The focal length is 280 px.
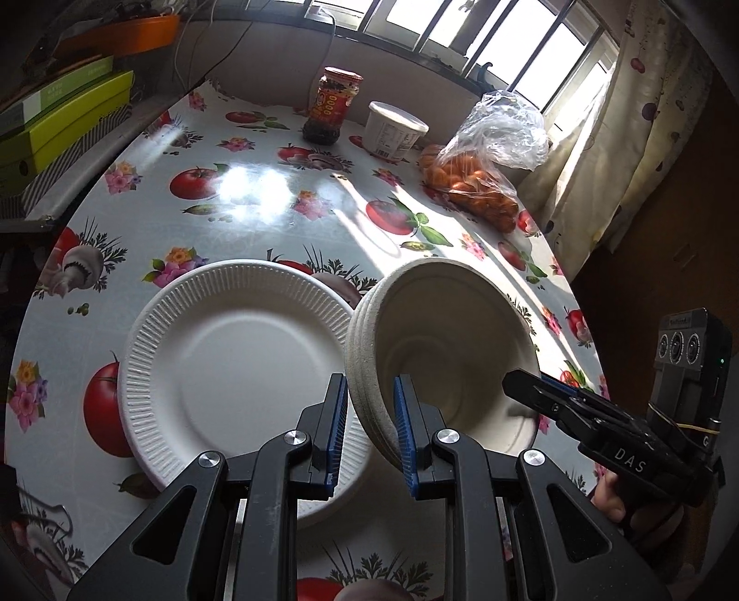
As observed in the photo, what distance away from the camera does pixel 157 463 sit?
0.104 metres

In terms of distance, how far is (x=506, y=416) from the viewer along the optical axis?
15.9cm

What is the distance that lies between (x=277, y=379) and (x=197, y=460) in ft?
0.359

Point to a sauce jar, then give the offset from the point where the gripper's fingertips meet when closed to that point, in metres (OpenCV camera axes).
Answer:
[330,104], offset (-0.058, -0.361, 0.231)

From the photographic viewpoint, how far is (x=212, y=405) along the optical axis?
0.147 meters

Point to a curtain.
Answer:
[623,153]

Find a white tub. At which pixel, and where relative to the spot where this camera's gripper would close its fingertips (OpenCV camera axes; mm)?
(395,129), offset (48, -348, 288)

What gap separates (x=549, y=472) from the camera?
0.057 m

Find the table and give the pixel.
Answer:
(259, 194)

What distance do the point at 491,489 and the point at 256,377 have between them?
0.152 m

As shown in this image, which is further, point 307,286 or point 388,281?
point 307,286

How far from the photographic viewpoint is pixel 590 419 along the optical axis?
4.18 inches

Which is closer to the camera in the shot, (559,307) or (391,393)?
(391,393)

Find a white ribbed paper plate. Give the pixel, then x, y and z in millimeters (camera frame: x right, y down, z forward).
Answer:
[230,370], at (-87, 38, 163)

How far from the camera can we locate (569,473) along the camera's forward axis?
233mm

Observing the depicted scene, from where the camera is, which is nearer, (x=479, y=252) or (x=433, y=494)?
(x=433, y=494)

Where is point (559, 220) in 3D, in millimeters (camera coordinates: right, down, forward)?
(487, -230, 578)

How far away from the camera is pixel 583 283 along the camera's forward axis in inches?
35.81

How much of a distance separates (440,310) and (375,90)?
61.7 cm

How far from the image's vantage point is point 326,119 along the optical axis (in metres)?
0.382

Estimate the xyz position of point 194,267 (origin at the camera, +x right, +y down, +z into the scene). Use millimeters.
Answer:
(-148, -36, 208)

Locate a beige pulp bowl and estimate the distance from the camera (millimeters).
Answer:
[443, 342], 191 millimeters

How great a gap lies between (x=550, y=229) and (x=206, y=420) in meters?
0.777
